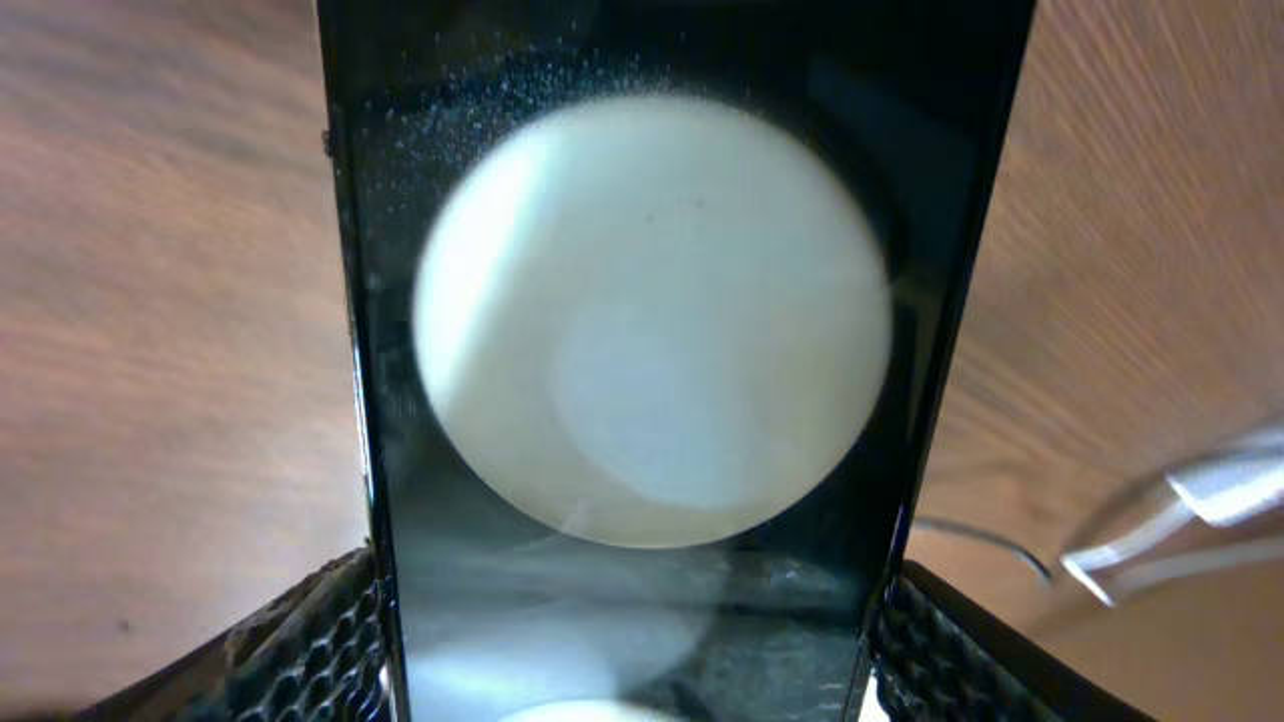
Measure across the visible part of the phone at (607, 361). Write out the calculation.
Actual span ≈ 7.3 cm
Edges: (356, 361), (947, 361)
Apparent span = 947 - 356 = 591 px
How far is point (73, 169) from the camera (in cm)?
11.3
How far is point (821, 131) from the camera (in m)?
0.069
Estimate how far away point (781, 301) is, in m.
0.075
